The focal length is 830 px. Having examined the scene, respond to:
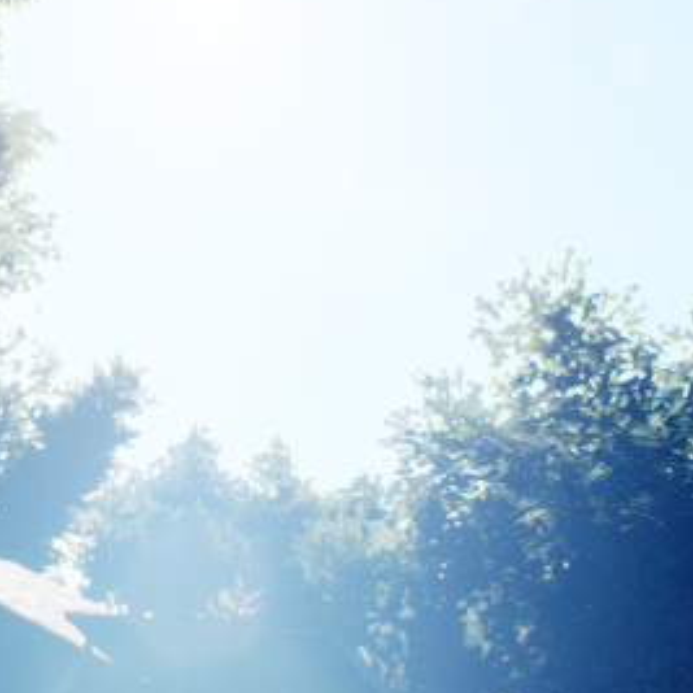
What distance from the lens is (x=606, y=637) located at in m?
31.6

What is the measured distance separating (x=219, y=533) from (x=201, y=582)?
16.9 ft

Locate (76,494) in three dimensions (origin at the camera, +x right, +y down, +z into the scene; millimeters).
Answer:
(-17708, 9745, 51315)

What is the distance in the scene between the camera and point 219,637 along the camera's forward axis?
57.3 ft

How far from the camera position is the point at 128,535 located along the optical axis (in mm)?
65415

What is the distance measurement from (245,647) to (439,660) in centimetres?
1371

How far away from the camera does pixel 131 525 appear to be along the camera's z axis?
67174 millimetres

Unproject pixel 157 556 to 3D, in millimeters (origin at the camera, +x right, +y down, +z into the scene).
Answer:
(-16283, 18113, 67565)

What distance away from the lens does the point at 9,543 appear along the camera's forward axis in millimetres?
46529

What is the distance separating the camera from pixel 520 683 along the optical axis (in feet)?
89.8

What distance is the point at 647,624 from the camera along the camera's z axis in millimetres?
31799

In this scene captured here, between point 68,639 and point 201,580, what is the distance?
149 feet

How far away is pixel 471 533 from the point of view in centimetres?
3130

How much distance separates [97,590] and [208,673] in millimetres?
58070

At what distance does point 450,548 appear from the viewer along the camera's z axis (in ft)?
105

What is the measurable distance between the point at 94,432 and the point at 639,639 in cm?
3508

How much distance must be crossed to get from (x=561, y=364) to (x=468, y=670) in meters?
12.3

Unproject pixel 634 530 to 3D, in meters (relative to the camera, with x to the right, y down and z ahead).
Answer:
(10.19, 6.98, 32.02)
